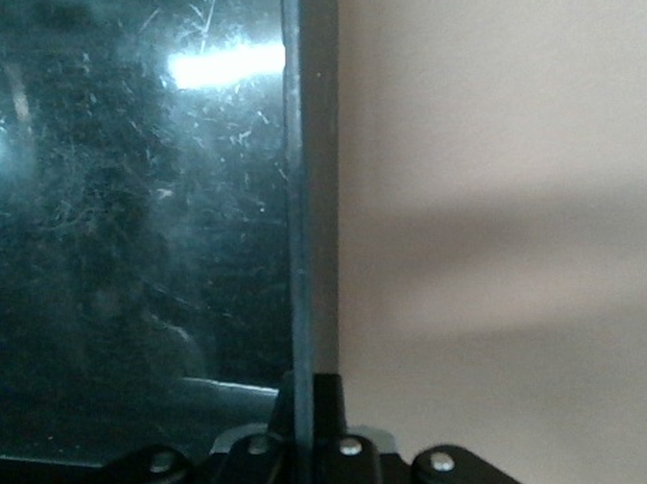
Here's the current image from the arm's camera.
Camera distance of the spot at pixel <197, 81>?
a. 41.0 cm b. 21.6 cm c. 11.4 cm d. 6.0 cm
b
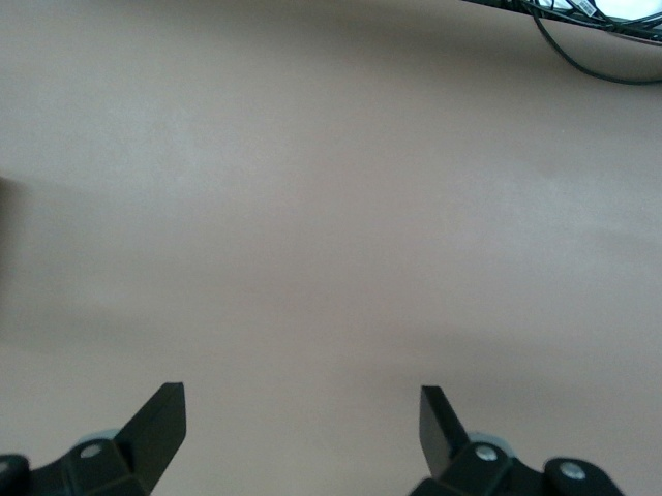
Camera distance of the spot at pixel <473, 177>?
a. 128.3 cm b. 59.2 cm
b
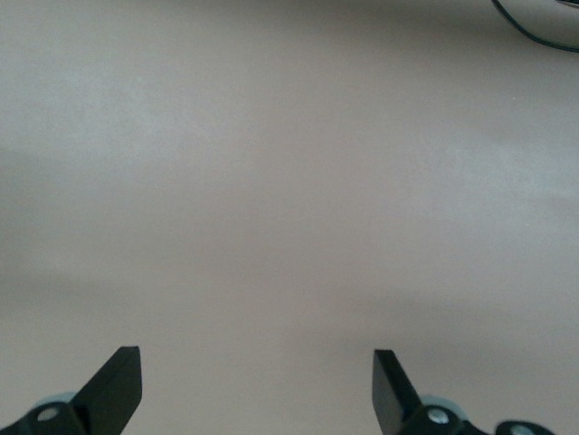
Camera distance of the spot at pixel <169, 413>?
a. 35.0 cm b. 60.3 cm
b
